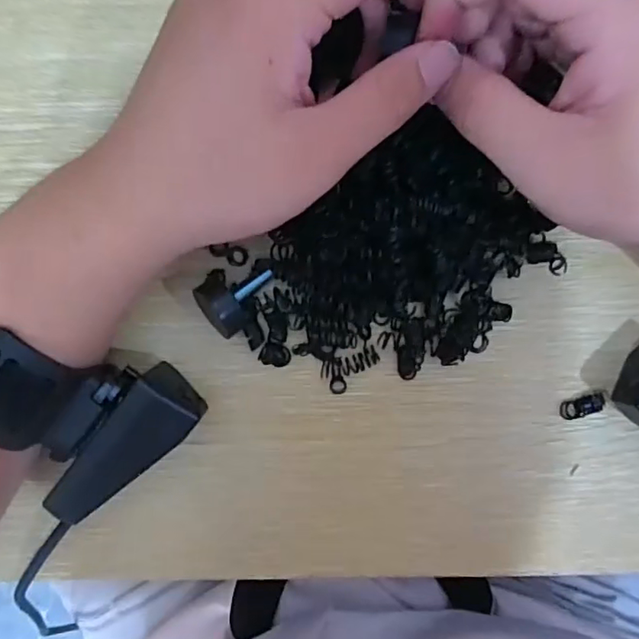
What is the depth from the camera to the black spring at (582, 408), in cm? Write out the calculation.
Edge pixels: (559, 414), (605, 398)
Physical size parallel to the image plane ≈ 2.2 cm
Apparent size = √((605 - 559)² + (414 - 398)²) = 49 px
Focal length ≈ 570 px
Distance = focal length · physical size / apparent size = 570 · 2.2 / 49 = 25.6 cm
